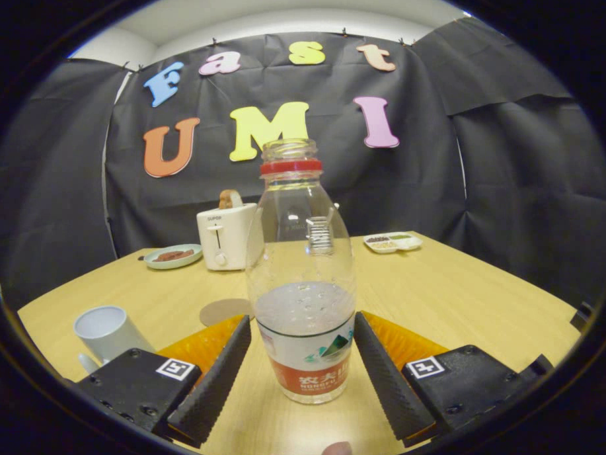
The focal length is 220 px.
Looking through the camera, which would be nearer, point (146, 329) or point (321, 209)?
point (321, 209)

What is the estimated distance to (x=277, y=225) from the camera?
0.356 ft

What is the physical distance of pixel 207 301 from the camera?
1.066ft

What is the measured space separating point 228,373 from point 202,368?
1.8 cm

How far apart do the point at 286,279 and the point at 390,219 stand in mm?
825

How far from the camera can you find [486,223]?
27.32 inches

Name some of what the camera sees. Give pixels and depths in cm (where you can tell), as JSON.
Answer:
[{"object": "light wooden worktop", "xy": [467, 297], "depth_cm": 26.2}, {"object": "white paper cup", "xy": [104, 330]}, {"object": "round brown coaster", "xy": [223, 311], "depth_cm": 29.6}]

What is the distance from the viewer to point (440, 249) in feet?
1.640

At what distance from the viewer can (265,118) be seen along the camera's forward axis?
802 millimetres

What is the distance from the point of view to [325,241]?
0.108m

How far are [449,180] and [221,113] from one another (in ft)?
3.528

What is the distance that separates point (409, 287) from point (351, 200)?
0.549m

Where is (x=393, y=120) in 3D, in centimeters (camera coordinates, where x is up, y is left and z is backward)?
(54.4, -39.8, -78.5)

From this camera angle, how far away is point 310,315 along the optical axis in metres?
0.105

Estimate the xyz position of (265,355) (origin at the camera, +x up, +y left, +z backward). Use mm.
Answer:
(-167, 43, -205)

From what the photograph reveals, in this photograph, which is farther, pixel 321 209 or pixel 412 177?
pixel 412 177

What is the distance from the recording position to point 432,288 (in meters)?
0.319

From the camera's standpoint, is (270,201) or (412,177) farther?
(412,177)
